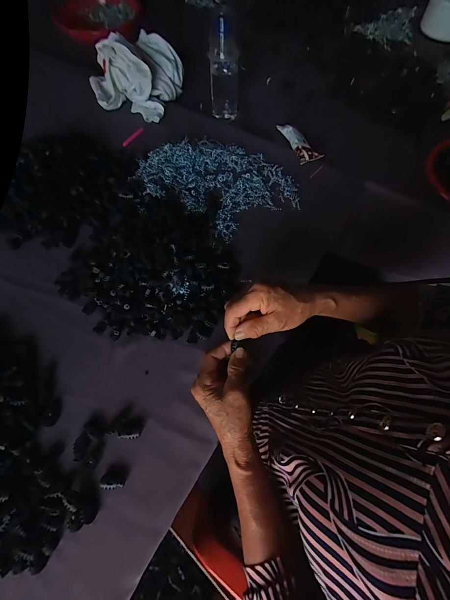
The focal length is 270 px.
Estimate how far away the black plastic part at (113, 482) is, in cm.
33.0
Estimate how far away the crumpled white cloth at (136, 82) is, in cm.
61.1
